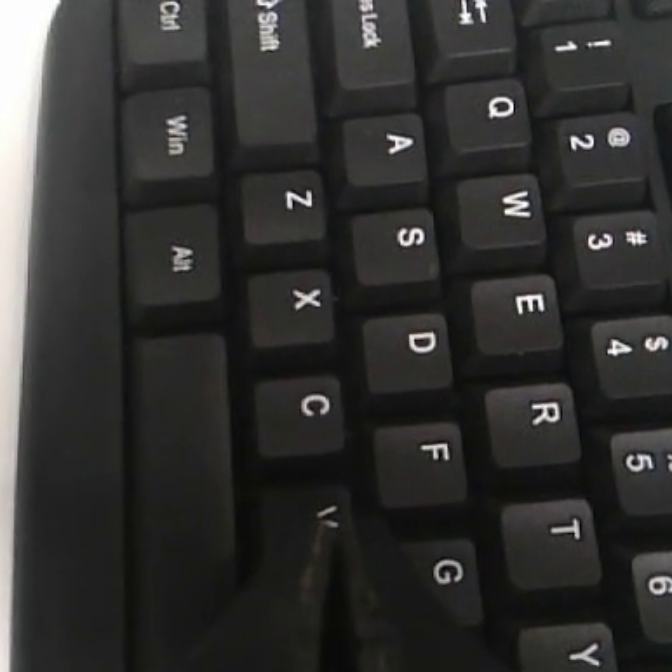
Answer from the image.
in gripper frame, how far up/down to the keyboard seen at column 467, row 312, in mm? It's 33 mm up.
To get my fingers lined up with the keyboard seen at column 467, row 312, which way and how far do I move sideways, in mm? Probably 23 mm right.
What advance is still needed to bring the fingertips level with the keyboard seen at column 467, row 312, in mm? That'd be 42 mm.
